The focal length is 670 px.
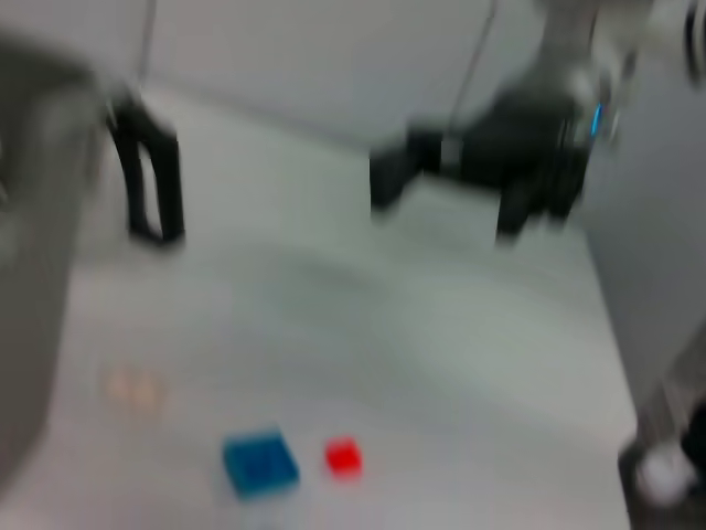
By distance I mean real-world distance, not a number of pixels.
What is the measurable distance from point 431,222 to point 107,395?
418 mm

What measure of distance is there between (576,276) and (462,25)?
0.302 meters

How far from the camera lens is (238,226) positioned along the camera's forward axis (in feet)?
1.909

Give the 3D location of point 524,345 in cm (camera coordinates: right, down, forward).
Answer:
(14.5, 6.1, 54.7)

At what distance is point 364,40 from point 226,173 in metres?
0.246

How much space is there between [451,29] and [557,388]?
1.426 ft

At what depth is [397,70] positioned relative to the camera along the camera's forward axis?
788 millimetres

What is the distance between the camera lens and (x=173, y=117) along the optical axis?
0.769 metres

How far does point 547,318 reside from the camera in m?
0.598

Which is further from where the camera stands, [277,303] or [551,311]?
[551,311]

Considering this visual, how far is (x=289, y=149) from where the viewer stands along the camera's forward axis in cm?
77.7

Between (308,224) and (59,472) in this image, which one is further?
(308,224)

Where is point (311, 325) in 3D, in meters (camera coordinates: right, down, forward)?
(-0.025, 0.040, 0.487)

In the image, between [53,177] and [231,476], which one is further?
[231,476]

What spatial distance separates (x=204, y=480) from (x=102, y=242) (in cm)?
23.0

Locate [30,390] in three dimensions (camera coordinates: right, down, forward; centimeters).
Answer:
(-13.3, 5.1, 28.7)

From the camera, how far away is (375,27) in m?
0.772

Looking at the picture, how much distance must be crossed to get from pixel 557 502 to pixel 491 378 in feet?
0.359

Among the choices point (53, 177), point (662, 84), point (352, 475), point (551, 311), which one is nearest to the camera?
point (53, 177)

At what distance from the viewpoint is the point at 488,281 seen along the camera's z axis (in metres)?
0.627

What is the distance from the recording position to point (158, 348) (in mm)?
419

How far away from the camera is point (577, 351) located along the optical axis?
56.4cm

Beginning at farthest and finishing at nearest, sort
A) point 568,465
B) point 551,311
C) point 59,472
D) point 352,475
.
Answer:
point 551,311
point 568,465
point 352,475
point 59,472
